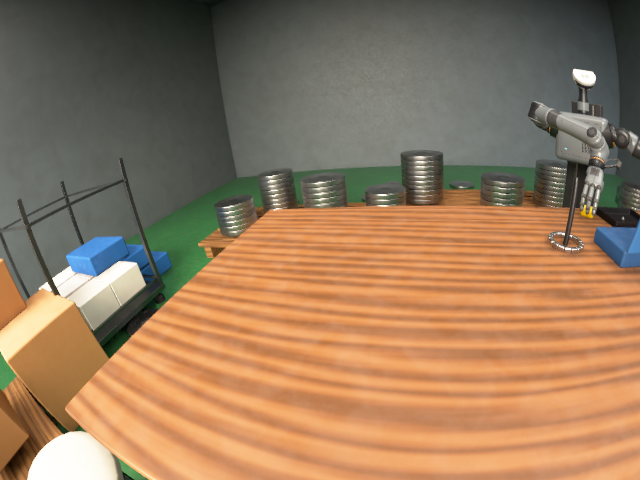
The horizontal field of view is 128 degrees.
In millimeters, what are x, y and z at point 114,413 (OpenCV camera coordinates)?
(-335, 282, 321)

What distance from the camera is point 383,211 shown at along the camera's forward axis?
3.206 ft

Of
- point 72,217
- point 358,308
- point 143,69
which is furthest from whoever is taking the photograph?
point 143,69

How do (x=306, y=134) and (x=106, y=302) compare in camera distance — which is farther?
(x=306, y=134)

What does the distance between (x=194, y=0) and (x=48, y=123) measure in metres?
4.511

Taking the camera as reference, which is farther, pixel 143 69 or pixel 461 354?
pixel 143 69

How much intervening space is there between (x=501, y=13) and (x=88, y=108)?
24.713 ft

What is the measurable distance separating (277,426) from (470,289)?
1.435ft

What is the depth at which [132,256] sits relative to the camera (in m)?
2.208

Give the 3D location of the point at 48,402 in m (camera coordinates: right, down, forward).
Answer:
(-1.434, 0.858, 0.844)

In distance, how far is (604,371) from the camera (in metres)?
0.252

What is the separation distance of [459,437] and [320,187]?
2.448 metres

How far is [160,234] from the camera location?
3798 mm

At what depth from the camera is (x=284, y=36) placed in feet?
16.742

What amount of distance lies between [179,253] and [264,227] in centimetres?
253.4

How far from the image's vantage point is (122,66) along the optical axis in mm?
3284

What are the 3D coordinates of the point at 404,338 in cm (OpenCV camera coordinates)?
(13.9, 16.2, 43.8)

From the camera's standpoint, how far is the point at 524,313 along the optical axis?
0.422 m

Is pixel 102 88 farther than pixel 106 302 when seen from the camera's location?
Yes

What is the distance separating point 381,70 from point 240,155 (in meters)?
3.835

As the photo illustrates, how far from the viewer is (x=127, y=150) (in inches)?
146.56

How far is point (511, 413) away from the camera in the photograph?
266 mm

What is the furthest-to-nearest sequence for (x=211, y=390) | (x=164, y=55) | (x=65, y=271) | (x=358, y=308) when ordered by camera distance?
(x=164, y=55) > (x=65, y=271) > (x=358, y=308) > (x=211, y=390)
